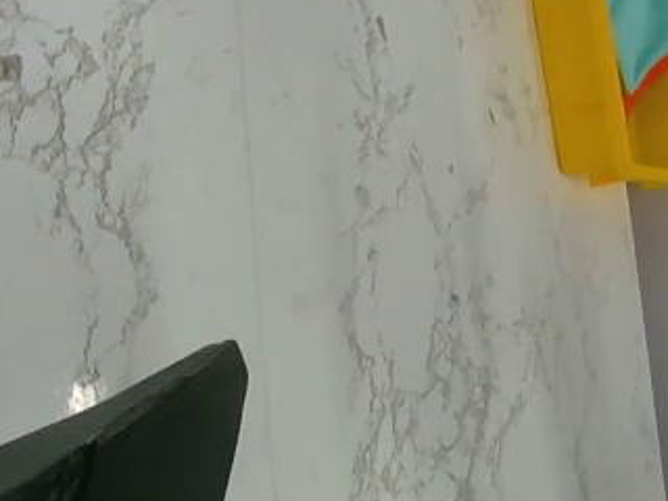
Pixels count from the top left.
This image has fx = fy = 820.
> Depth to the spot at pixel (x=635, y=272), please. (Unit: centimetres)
75.3 centimetres
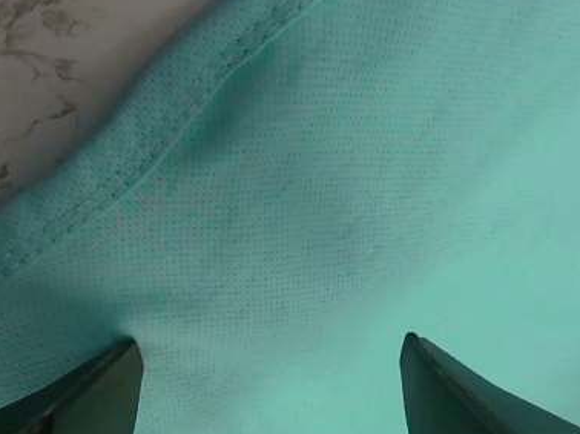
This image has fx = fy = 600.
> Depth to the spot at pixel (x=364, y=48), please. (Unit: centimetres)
14.1 centimetres
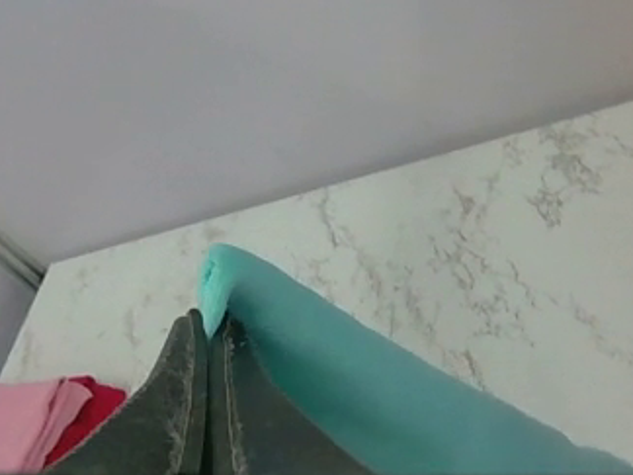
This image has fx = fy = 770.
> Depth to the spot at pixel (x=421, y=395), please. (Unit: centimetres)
16.9 centimetres
